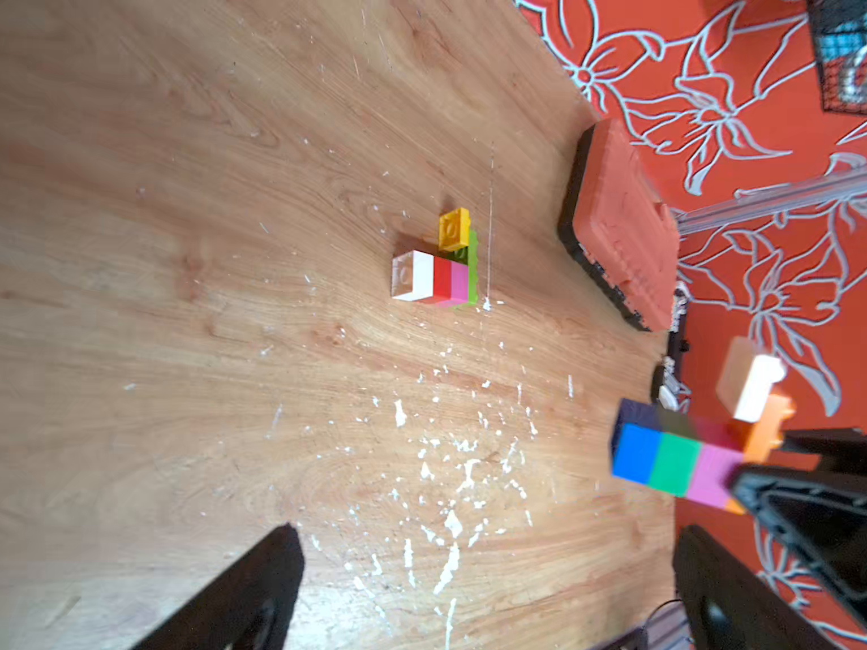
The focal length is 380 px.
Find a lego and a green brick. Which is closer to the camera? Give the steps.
Lego: at (413, 267), depth ≈ 29.6 cm
Green brick: at (678, 451), depth ≈ 20.5 cm
Comparison: 20.5 < 29.6
Closer to the camera: green brick
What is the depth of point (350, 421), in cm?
28.1
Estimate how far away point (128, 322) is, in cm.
20.1
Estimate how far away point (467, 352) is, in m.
0.370
